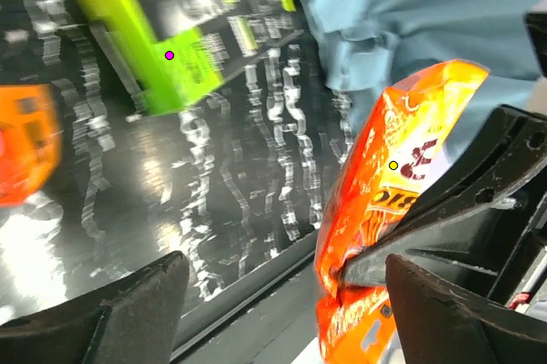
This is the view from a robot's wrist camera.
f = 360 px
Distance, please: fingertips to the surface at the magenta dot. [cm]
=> 20
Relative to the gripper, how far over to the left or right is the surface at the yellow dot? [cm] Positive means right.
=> 4
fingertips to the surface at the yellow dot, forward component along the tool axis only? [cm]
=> 3
